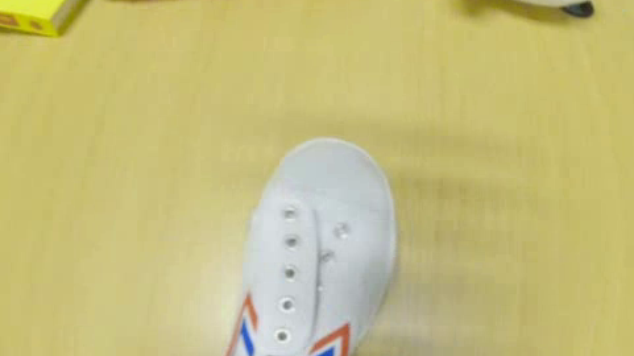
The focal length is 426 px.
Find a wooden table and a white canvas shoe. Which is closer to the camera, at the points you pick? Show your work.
Wooden table: at (521, 170), depth ≈ 26.0 cm
White canvas shoe: at (304, 302), depth ≈ 20.1 cm
Comparison: 20.1 < 26.0
Answer: white canvas shoe
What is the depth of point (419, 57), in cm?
29.6
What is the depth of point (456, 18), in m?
0.308
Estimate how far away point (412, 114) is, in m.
0.281
